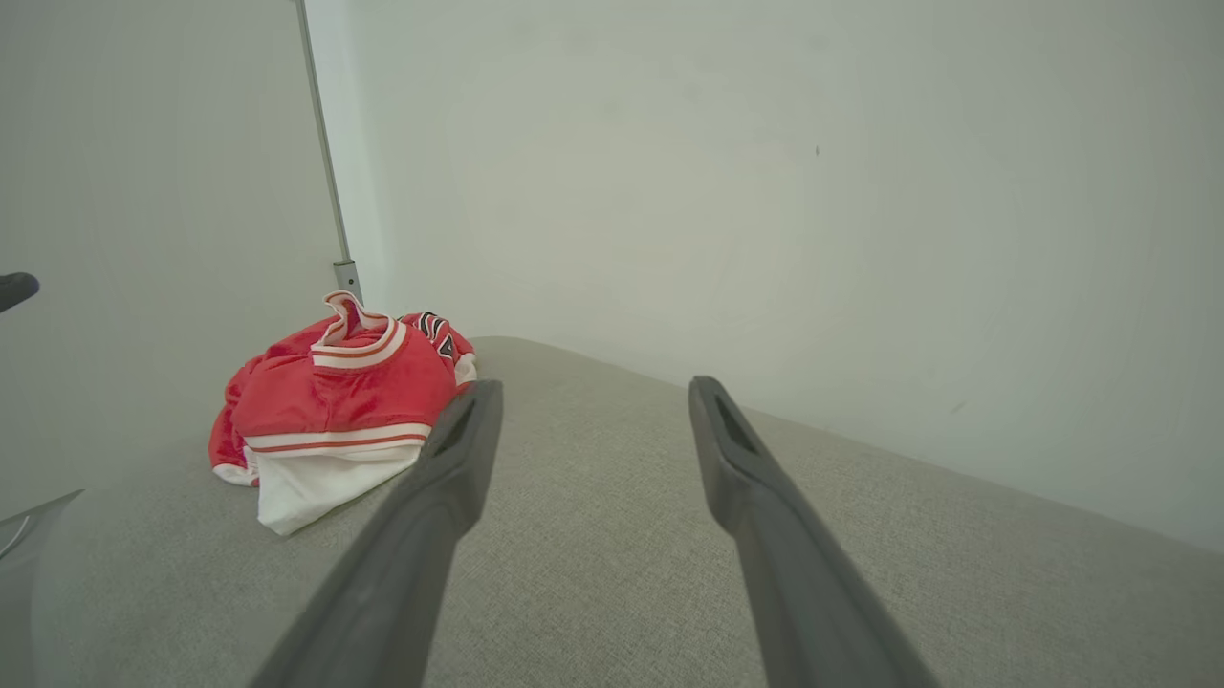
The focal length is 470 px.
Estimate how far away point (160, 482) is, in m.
0.372
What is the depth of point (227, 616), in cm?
25.6
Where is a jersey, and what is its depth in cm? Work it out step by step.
Position in the image: (334, 393)
Edges: (252, 486), (435, 314)
Apparent size = √((435 - 252)² + (486 - 314)²) = 251 px
True size ≈ 20.4 cm
Depth = focal length · true size / apparent size = 470 · 20.4 / 251 = 38.2 cm
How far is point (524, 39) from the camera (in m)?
0.685
